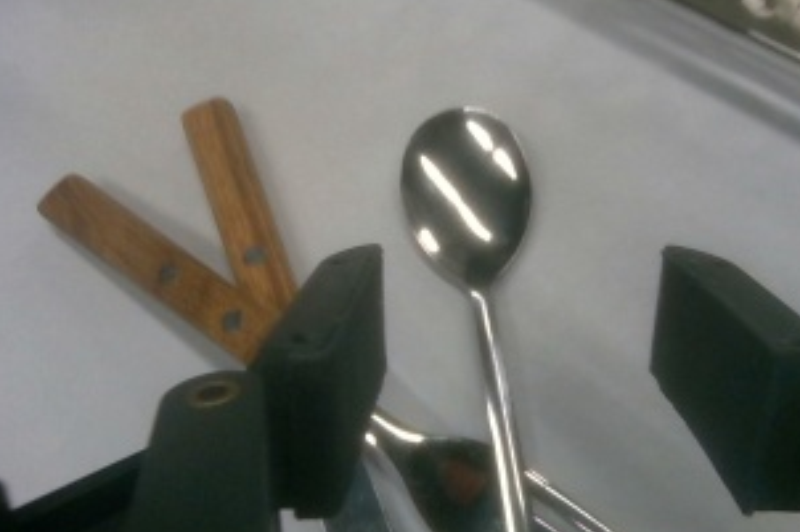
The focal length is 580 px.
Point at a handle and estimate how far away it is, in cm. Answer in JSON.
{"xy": [78, 207], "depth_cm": 16.8}
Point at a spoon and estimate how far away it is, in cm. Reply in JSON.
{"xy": [467, 183], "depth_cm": 16.0}
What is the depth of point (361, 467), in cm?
13.7
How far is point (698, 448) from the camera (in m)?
0.135
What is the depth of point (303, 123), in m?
0.189
